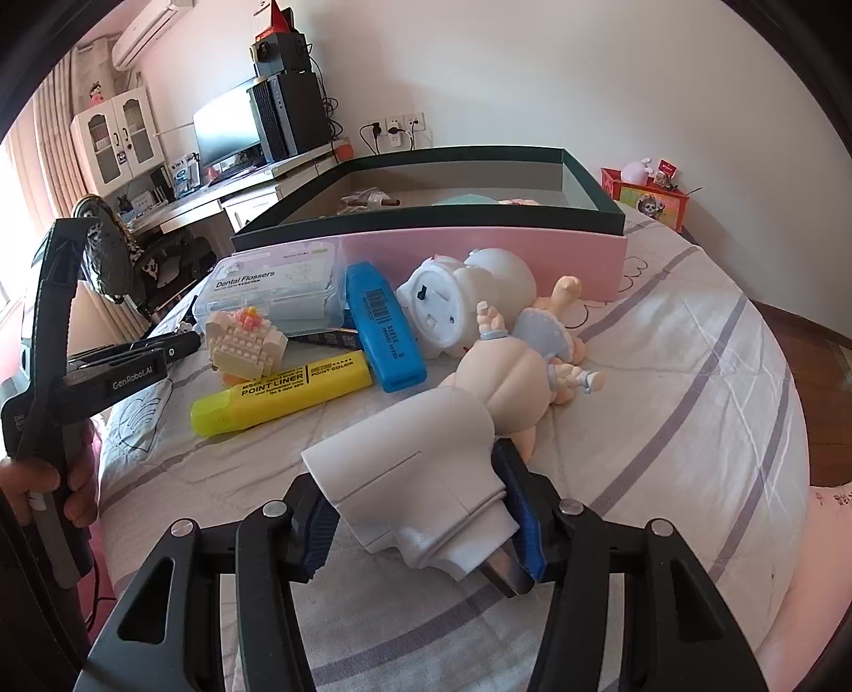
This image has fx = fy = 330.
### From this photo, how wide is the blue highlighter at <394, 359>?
0.9 in

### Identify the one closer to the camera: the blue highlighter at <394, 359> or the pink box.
the blue highlighter

